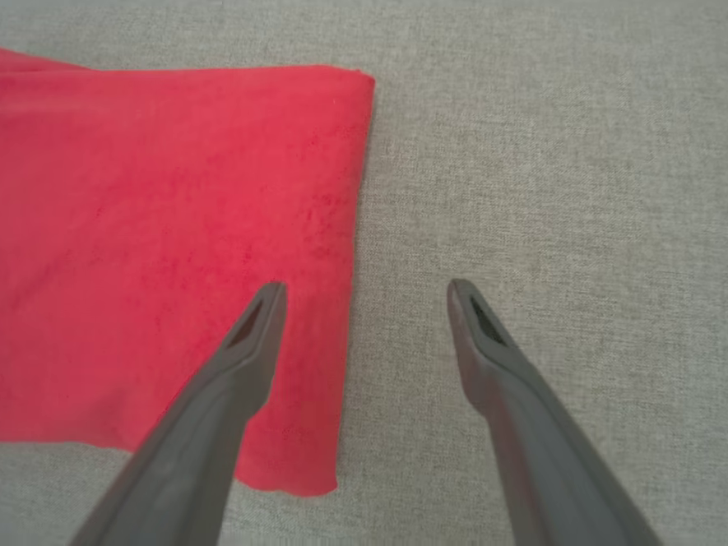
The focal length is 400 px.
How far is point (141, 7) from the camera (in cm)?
21.7
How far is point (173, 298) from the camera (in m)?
0.156
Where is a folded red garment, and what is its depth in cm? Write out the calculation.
Pixel: (118, 251)
Edges: (85, 442), (122, 71)
Apparent size = sqrt((122 - 85)^2 + (442 - 71)^2) = 373 px
Real size ≈ 15.8 cm
Distance = focal length * real size / apparent size = 400 * 15.8 / 373 = 16.9 cm
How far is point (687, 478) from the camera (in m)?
0.144
